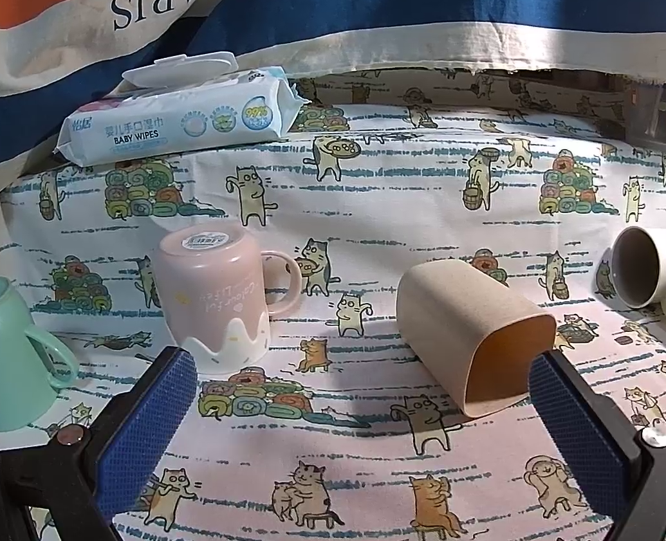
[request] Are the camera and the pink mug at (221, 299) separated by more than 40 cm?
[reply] no
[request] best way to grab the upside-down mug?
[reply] Grip its sides, clear of the handle.
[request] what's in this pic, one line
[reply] A gripper's view of several cups and a pack of baby wipes on a cloth printed with cartoon cats.
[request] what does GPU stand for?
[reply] Graphics processing unit
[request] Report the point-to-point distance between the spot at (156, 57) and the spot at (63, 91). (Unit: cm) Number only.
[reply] 10.7
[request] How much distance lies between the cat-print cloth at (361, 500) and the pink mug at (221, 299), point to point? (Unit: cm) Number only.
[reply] 15.3
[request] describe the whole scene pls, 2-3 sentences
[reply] Two blue-padded gripper fingers reach in from the bottom corners over a pale cloth covered in cartoon cats. An upside-down pink mug and a beige cup on its side sit in the middle, with a green mug partly in view at the left and a pale cup at the right edge. A pack of baby wipes lies at the upper left, below a striped fabric.
